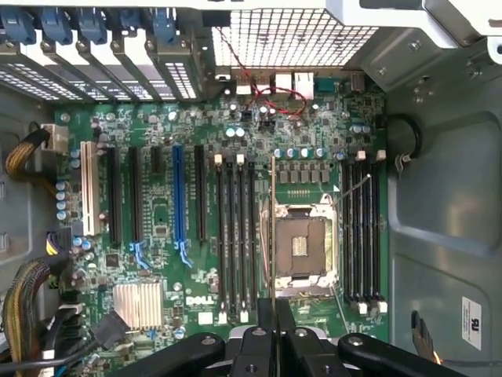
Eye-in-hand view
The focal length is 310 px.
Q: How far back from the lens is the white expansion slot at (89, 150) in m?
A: 0.282 metres
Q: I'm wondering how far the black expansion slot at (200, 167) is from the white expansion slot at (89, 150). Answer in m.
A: 0.103 metres
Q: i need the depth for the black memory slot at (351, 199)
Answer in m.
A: 0.313 metres
